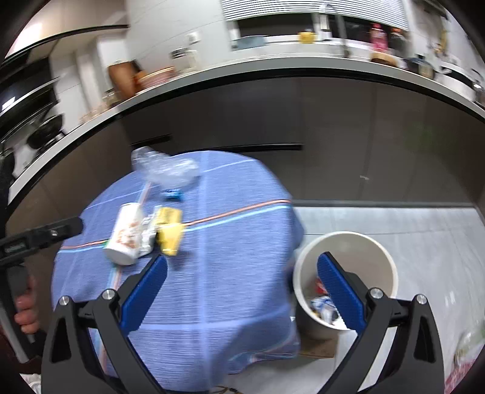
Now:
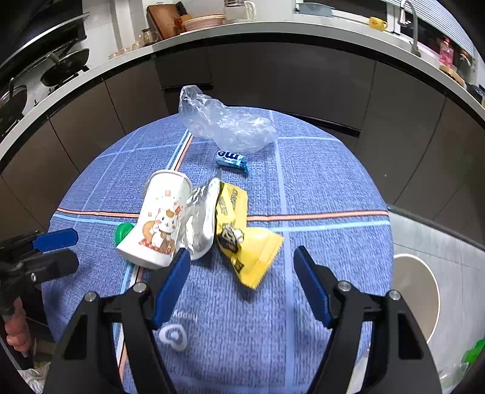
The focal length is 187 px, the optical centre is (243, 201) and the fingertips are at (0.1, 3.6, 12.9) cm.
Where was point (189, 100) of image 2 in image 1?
[138, 159]
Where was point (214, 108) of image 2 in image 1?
[156, 161]
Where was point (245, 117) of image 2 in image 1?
[179, 162]
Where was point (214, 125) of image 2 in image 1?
[154, 173]
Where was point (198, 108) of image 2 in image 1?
[145, 163]
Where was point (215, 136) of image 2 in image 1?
[158, 180]
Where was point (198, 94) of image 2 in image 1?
[148, 152]
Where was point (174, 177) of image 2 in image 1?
[132, 206]
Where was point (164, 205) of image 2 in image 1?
[128, 221]
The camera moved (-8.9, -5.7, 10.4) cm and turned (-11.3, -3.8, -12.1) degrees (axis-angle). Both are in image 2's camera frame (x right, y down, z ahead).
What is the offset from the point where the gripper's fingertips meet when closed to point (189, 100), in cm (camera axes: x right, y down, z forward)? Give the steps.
Match in image 1: (138, 159)
Lens distortion: too large to triangulate
Estimated depth ≈ 21.2 cm
Right of the camera ≈ -7.0 cm
Down from the camera ≈ -13.2 cm
Offset = (right, down, depth) - fingertips = (-7.0, -13.2, 21.2) - (0.1, 3.6, 12.9) = (-7.1, -16.8, 8.3) cm
Is that point where the fingertips would close? no
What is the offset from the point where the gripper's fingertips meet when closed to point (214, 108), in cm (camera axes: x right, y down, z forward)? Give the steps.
Match in image 1: (156, 161)
Lens distortion: too large to triangulate
Estimated depth ≈ 23.0 cm
Right of the camera ≈ -3.9 cm
Down from the camera ≈ -12.7 cm
Offset = (right, down, depth) - fingertips = (-3.9, -12.7, 23.0) - (0.1, 3.6, 12.9) = (-4.0, -16.3, 10.1) cm
Is that point where the fingertips would close? no
